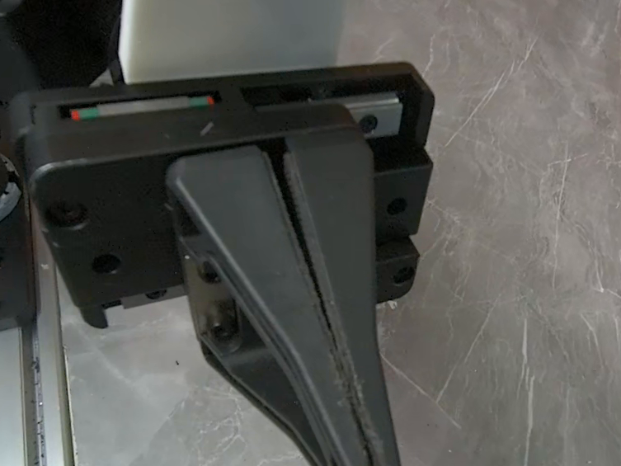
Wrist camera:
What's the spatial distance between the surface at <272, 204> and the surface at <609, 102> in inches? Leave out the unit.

19.0

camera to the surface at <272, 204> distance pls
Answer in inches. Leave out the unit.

5.0

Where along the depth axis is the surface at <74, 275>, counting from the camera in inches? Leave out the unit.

6.0

